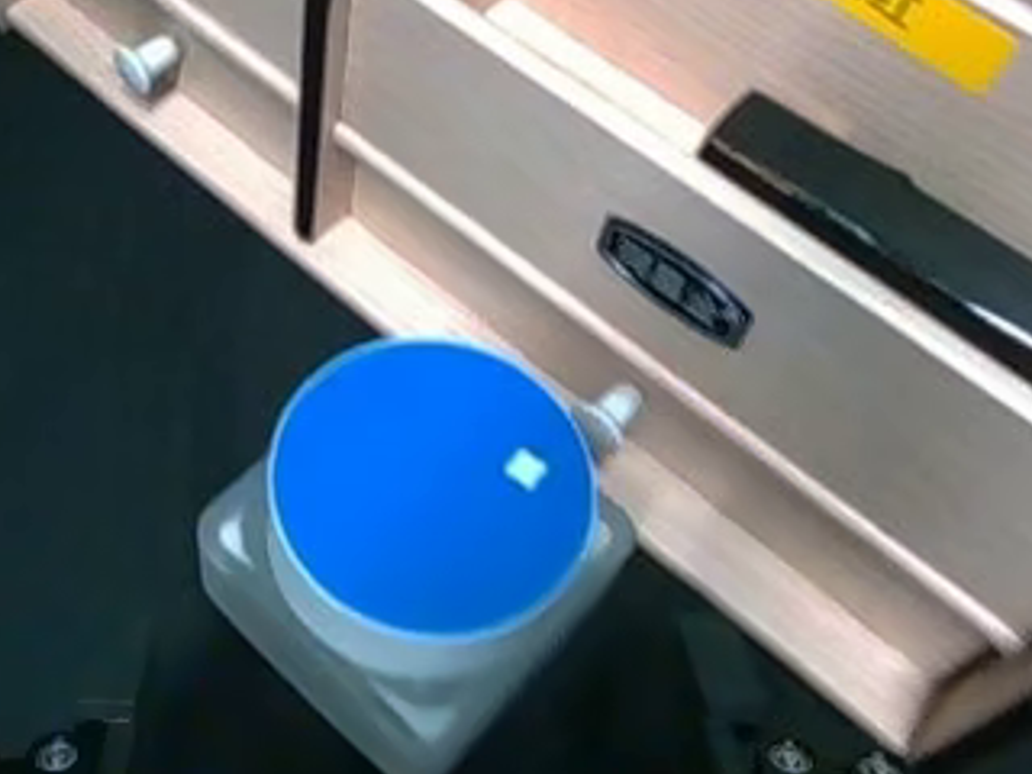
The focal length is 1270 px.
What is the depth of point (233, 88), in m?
0.294
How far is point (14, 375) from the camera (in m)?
0.272
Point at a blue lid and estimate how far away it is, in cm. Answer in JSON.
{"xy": [430, 475], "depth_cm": 20.7}
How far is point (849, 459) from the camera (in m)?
0.212
